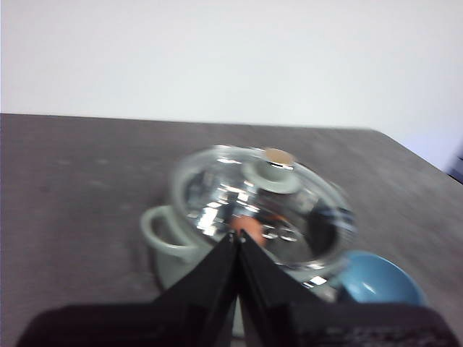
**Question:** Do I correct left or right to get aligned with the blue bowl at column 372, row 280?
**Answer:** right

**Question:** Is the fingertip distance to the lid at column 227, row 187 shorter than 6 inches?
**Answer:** no

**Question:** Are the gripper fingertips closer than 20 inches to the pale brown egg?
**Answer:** yes

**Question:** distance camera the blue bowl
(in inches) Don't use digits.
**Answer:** nineteen inches

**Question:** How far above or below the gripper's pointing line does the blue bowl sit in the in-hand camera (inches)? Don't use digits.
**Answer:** down ten inches

